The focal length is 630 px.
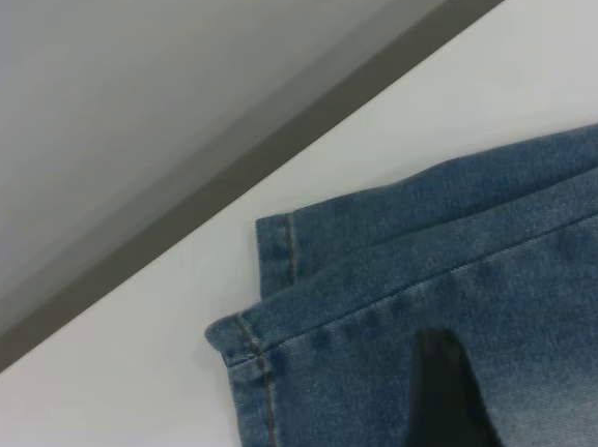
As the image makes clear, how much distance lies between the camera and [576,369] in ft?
0.788

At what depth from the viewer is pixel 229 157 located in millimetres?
332

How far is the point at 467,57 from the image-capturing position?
30.1cm

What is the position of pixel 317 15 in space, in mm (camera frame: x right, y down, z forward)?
(10, -110, 336)

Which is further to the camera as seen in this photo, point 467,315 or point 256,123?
point 256,123

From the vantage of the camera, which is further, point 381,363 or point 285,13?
point 285,13

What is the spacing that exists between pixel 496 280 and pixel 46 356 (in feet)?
0.696

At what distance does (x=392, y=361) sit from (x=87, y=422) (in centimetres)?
14.5

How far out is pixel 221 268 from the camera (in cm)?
29.9

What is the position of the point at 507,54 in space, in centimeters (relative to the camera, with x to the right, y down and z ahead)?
(9.7, -7.9, 29.6)

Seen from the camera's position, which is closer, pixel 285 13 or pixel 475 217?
pixel 475 217

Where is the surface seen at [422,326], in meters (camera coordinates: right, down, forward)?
(0.051, 0.043, 0.259)

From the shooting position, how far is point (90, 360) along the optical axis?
30.4 cm

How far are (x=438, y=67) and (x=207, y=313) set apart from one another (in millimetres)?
159

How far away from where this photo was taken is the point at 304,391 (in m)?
0.265

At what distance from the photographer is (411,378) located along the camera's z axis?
256 millimetres

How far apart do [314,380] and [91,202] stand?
0.158 m

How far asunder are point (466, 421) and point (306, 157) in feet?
0.735

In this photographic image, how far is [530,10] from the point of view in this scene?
0.301 meters

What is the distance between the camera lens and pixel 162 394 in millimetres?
292

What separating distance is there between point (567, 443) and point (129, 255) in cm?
21.9
